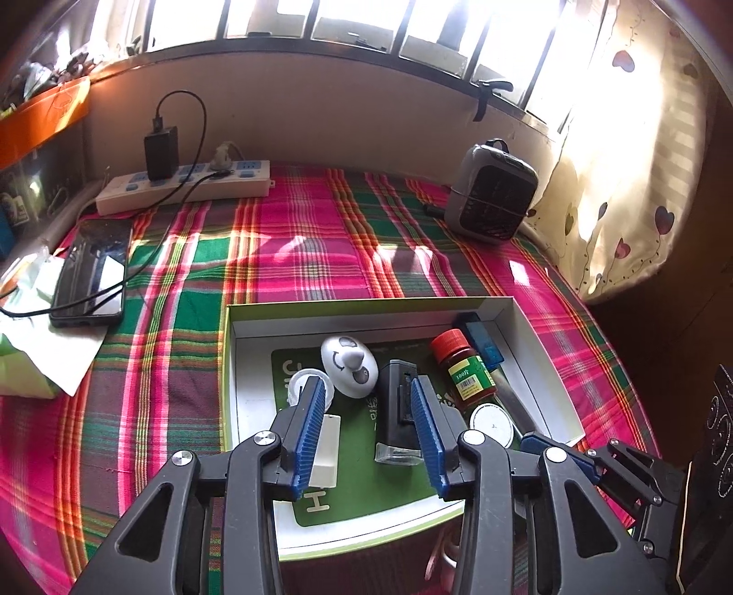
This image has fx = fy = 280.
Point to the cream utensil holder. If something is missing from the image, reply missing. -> missing
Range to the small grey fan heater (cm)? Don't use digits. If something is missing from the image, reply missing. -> thirty-three centimetres
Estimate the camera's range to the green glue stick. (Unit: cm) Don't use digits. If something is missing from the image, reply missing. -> missing
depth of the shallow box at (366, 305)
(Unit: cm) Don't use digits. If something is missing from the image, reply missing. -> twenty centimetres
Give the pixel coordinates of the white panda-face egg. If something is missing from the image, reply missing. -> (348, 366)
